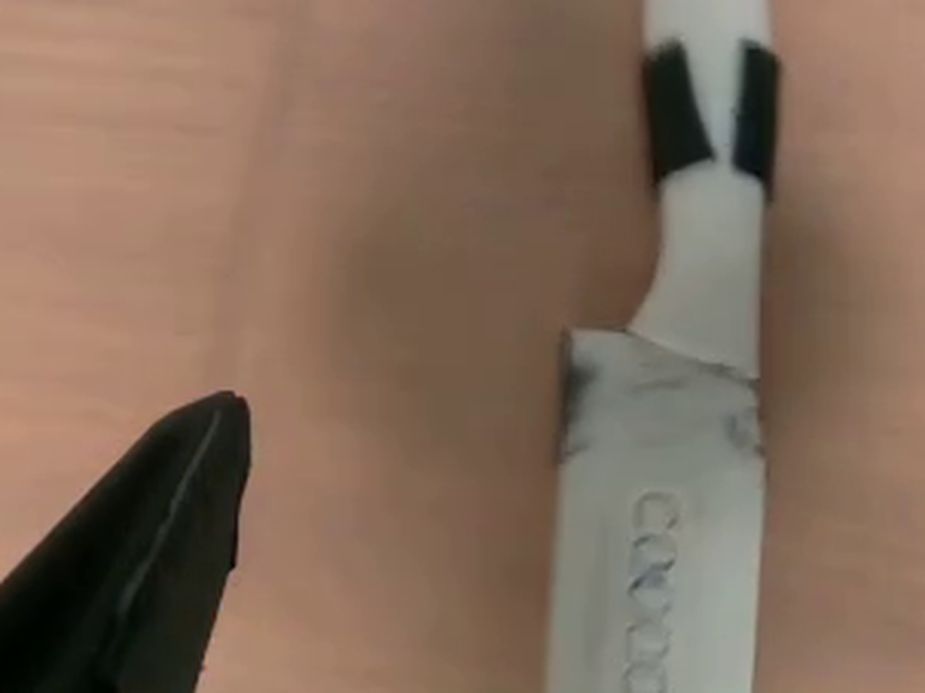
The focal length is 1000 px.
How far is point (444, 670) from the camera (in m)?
0.23
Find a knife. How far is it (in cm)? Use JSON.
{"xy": [676, 621], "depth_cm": 21.6}
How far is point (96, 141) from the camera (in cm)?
26.1
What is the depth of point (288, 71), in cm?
26.6
